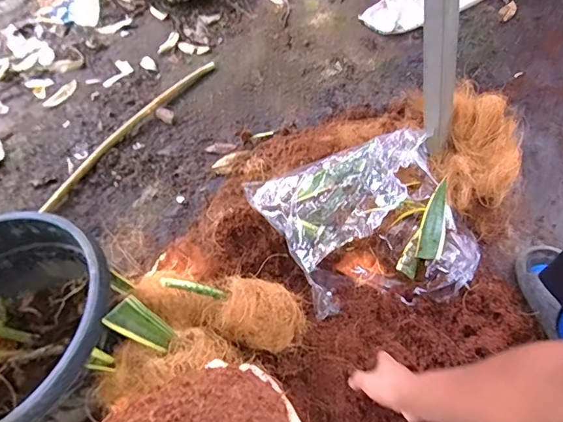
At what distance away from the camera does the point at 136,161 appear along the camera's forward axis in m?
1.114

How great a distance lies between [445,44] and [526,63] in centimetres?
51.1

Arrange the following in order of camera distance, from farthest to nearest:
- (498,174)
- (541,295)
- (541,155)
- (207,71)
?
(207,71) > (541,155) > (498,174) > (541,295)

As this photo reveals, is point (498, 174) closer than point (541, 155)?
Yes

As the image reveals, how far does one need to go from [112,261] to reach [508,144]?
0.853 m

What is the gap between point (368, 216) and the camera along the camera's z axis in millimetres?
794

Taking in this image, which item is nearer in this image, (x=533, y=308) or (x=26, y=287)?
(x=533, y=308)

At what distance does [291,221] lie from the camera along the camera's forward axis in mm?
851

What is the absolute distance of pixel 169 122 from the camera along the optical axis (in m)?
1.160

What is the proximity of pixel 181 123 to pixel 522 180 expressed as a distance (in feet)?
2.735

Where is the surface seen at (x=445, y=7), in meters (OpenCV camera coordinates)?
(0.266, -0.330, 0.654)

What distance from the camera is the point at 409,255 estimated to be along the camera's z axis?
30.61 inches

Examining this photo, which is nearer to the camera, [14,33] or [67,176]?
[67,176]

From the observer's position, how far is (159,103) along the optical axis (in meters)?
1.196

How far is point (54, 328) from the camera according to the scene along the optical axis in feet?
2.719

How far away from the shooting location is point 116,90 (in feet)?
4.130

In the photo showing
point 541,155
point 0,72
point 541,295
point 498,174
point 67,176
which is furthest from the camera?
point 0,72

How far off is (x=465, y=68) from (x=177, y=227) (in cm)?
81.1

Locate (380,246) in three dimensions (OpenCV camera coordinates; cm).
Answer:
(18.7, 6.5, 80.3)

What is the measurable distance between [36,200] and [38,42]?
1.957 feet

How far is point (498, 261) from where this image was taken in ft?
2.645

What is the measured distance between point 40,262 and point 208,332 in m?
0.345

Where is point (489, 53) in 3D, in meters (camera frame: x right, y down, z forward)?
(0.561, -0.425, 1.082)
